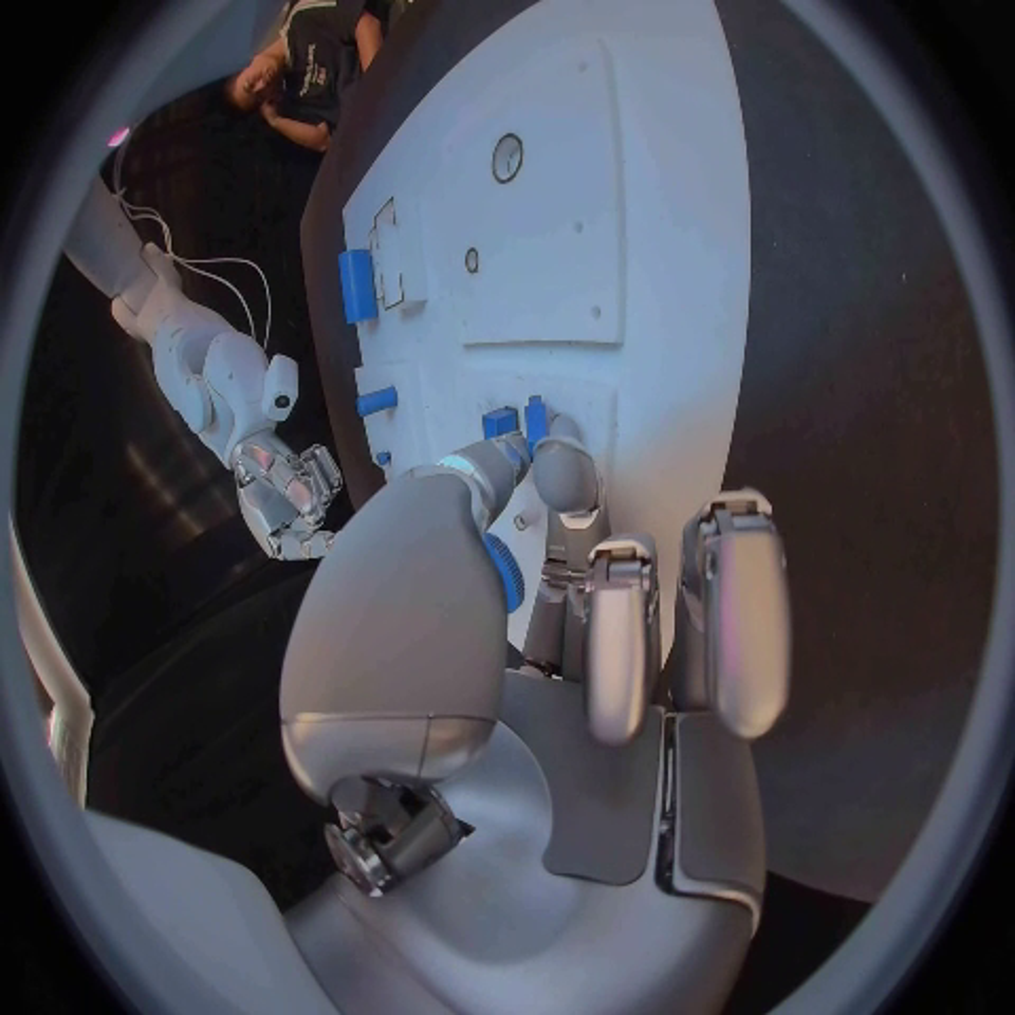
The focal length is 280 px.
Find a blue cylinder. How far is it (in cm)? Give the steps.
Position in the image: (356, 282)
Endpoints: (354, 249), (361, 323)
Span in pixels = √((361 − 354)² + (323 − 249)²) = 74 px
Real span ≈ 6.3 cm
Distance from the camera = focal length × real span / span in pixels = 280 × 6.3 / 74 = 23.8 cm
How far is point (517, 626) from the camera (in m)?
0.254
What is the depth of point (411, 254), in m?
0.173
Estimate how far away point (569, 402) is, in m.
0.134
